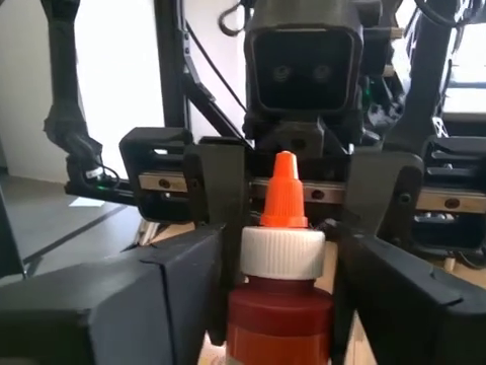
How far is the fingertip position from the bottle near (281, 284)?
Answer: 0.020 meters
